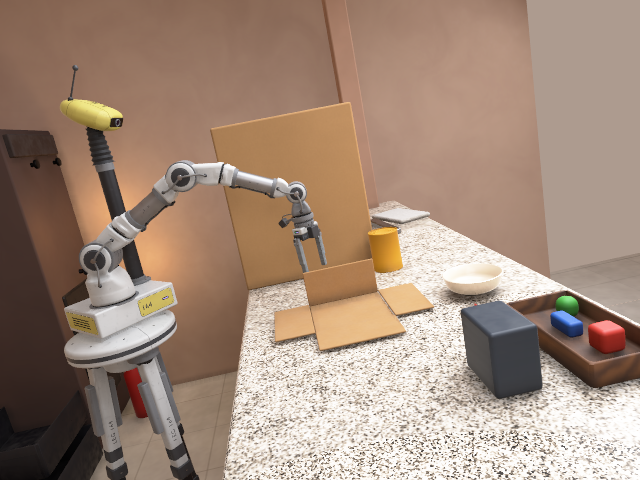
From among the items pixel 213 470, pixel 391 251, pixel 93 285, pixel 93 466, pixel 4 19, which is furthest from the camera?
pixel 4 19

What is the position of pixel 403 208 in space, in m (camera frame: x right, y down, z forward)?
(0.480, -0.181, 2.768)

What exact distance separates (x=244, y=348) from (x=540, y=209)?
2.813 metres

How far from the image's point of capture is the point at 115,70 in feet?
9.705

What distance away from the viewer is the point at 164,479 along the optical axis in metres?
2.431

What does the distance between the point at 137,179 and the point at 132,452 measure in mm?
1639

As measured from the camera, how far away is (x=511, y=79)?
3.211 metres

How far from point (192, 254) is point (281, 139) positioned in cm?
176.9

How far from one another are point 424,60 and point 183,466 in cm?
271.1

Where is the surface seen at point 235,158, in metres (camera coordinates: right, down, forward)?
(-0.296, -0.285, 1.685)

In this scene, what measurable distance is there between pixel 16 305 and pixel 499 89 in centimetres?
319.4

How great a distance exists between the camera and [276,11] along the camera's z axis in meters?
2.980

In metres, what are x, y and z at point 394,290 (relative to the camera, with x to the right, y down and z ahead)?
(0.228, 0.154, 1.473)

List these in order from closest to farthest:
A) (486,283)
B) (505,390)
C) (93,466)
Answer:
(505,390) < (486,283) < (93,466)

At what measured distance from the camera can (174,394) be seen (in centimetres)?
328.2

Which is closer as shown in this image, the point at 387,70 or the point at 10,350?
the point at 10,350

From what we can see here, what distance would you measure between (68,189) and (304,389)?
2657 mm

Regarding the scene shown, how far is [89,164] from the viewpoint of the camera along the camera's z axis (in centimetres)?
305.5

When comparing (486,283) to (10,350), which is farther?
(10,350)

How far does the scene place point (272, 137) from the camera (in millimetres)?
1683

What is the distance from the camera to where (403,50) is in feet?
10.183

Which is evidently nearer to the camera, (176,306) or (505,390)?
(505,390)

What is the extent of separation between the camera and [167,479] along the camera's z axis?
242.6 centimetres
